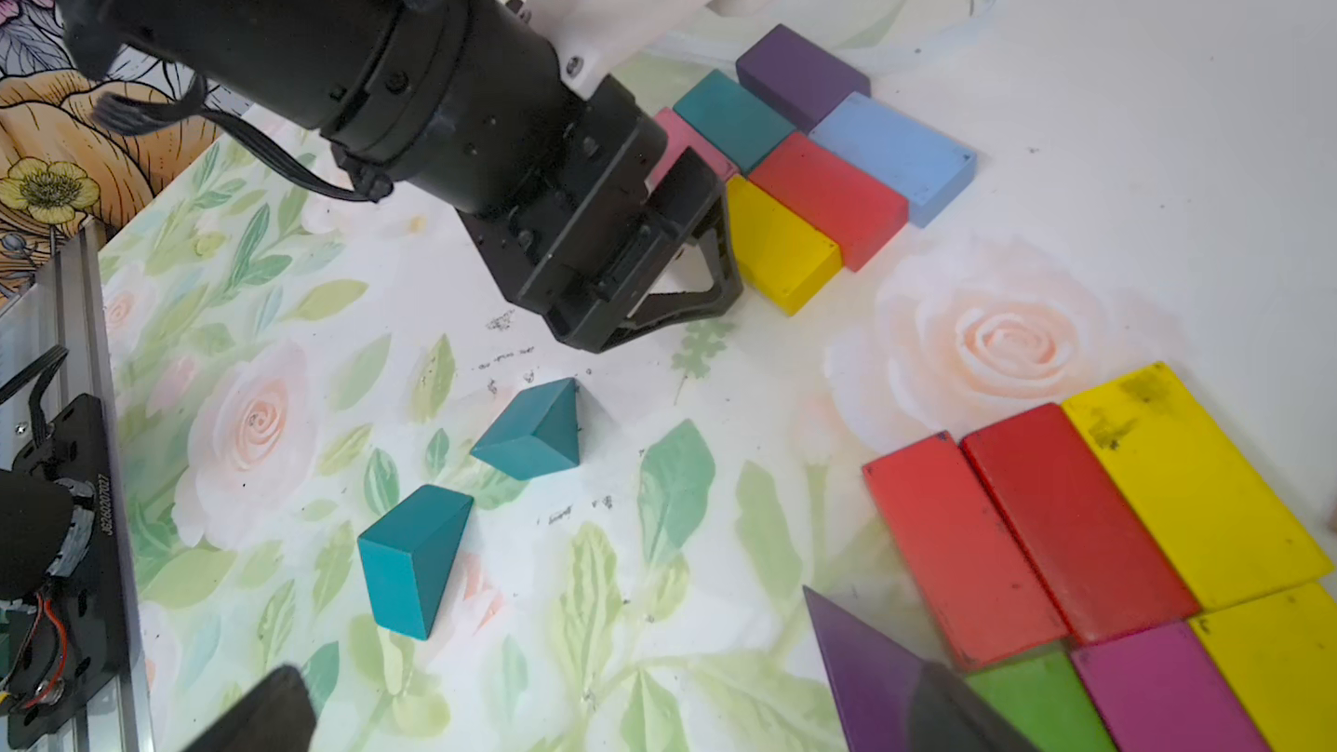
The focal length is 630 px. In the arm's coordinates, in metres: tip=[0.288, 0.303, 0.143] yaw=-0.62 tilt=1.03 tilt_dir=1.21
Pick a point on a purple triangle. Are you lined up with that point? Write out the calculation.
Purple triangle: at (864, 699)
Where the gripper would land if lowered vertically: (772, 703)
Offset right in the picture ≈ 0.030 m
Offset up in the picture ≈ 0.001 m
Picture right, in the arm's axes = (cos(yaw), sin(yaw)) = (cos(-0.62), sin(-0.62)) = (0.814, -0.581)
Picture up, in the arm's axes = (-sin(yaw), cos(yaw)) = (0.581, 0.814)
Move = offset right * picture right + offset up * picture up = 0.030 * (0.814, -0.581) + 0.001 * (0.581, 0.814) = (0.025, -0.017) m
Goal = tip + move = (0.288, 0.303) + (0.025, -0.017) = (0.313, 0.286) m
Length of the move = sqrt(0.025^2 + (-0.017)^2) = 0.030 m
Lined up (within 0.02 m)? 0.030 >= 0.02, so no
